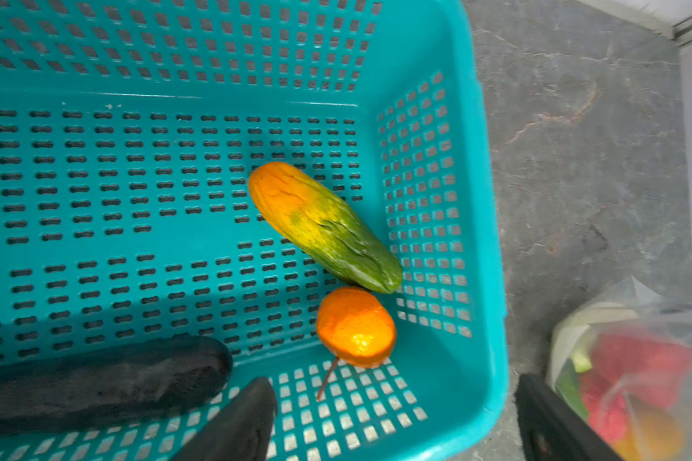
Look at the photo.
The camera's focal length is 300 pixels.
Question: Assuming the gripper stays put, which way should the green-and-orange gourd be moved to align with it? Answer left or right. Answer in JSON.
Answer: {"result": "right"}

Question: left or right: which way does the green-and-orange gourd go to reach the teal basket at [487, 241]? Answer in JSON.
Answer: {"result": "right"}

